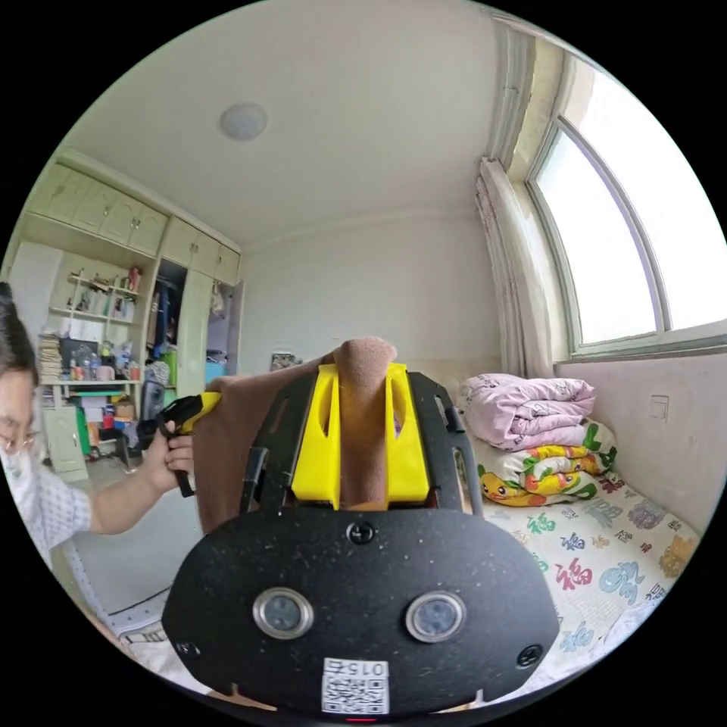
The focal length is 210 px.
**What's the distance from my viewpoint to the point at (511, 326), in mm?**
1727mm or so.

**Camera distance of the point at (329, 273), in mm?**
Around 2825mm.

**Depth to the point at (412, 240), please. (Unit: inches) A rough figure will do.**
101in, roughly.

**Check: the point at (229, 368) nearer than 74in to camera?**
No

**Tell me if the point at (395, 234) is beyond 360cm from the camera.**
No

